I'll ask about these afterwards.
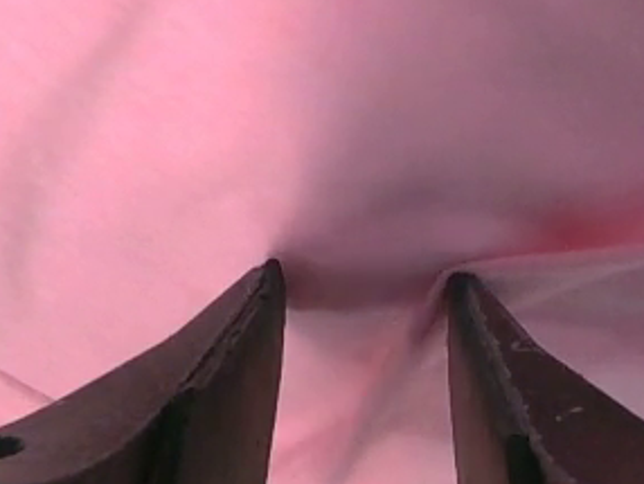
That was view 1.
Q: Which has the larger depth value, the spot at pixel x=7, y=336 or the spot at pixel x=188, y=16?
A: spot at pixel x=7, y=336
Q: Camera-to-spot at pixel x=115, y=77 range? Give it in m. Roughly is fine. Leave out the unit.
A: 0.14
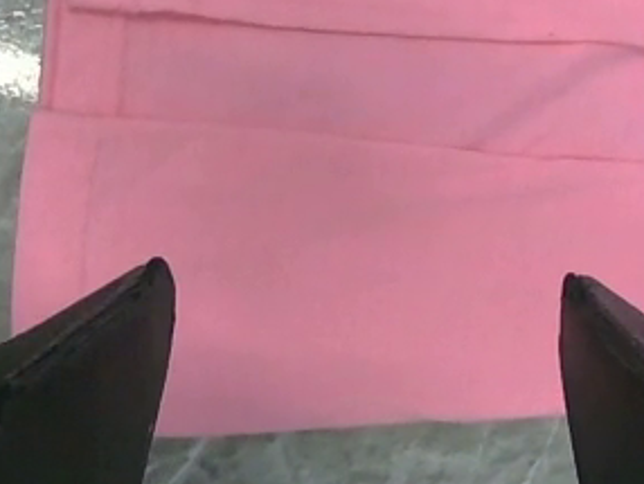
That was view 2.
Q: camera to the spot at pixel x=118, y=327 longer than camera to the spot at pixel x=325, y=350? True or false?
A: False.
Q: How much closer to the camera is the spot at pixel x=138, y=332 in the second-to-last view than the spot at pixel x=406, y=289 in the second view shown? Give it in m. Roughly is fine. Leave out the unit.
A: 0.17
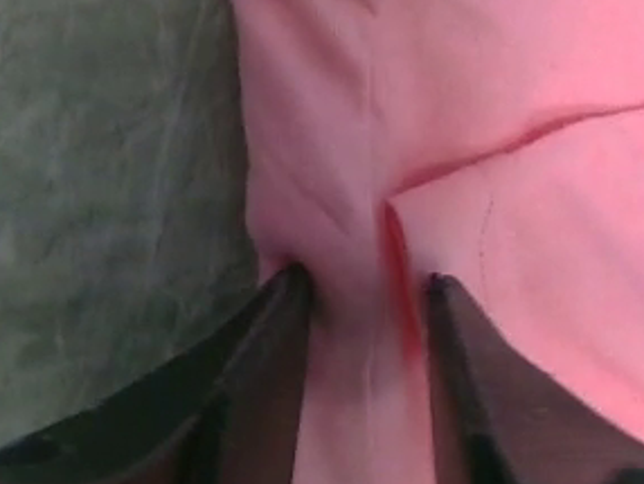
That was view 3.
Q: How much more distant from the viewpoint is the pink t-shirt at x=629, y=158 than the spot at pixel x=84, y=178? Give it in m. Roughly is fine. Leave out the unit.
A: 0.03
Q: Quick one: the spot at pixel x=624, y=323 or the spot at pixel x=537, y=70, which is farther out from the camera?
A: spot at pixel x=624, y=323
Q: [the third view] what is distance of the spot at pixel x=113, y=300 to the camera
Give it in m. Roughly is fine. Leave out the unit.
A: 0.14
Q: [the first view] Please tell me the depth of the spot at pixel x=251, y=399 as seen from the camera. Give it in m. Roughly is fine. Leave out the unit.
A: 0.12
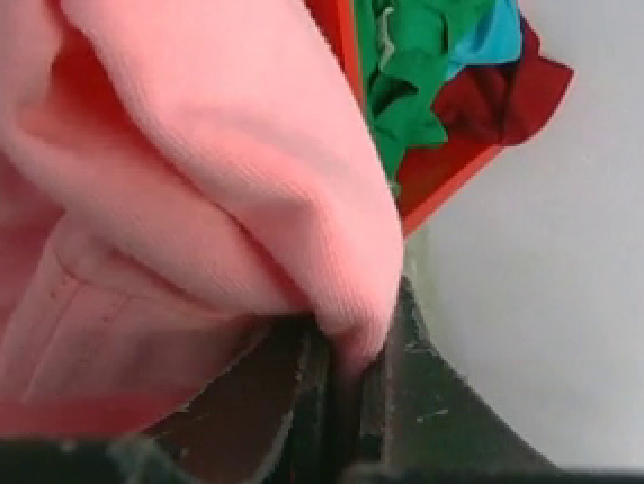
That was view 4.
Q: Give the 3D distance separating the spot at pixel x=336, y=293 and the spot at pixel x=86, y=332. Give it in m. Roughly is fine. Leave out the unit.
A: 0.04
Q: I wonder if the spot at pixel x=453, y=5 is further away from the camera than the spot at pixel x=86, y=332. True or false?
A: True.
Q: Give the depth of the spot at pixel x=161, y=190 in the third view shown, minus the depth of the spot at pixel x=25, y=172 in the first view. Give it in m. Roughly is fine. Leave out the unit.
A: -0.02
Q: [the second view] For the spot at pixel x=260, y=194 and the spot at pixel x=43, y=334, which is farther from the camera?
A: spot at pixel x=260, y=194
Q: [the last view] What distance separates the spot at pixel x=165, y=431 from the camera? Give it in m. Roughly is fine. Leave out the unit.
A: 0.08
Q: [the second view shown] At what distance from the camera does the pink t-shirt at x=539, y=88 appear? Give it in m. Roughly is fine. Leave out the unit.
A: 0.37
